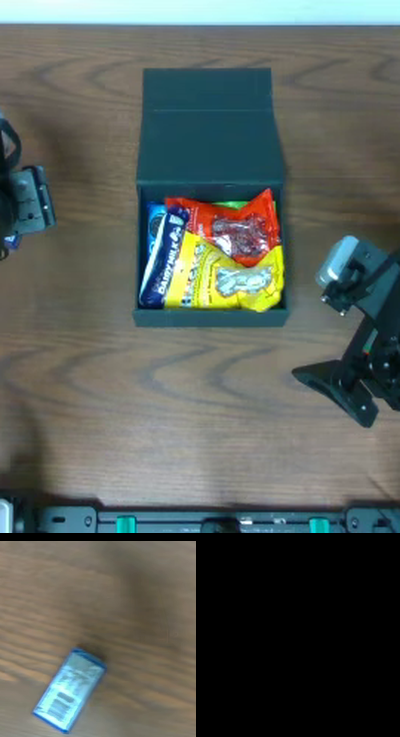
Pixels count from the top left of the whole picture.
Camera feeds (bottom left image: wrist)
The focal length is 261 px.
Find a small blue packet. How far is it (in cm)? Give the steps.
Position in the image: (69, 690)
Opposite edges: (49, 724), (93, 654)
Span in pixels = sqrt((93 - 49)**2 + (724 - 654)**2) = 83 px
Physical span ~ 7.9 cm
Depth = focal length * physical span / span in pixels = 261 * 7.9 / 83 = 24.8 cm
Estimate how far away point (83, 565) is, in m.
0.300
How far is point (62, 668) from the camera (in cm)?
25.3
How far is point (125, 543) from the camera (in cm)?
30.8
